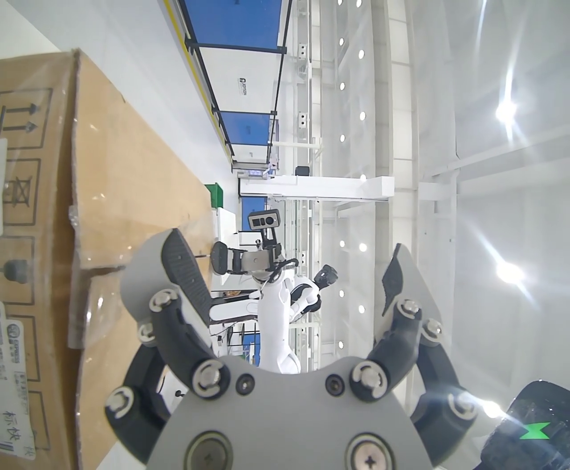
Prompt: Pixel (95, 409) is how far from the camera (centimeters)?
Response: Roughly 11.4 cm.

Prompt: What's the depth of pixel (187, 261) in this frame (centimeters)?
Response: Approximately 10.3 cm.

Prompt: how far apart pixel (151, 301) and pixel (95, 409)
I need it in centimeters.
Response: Roughly 10.9 cm in a straight line.

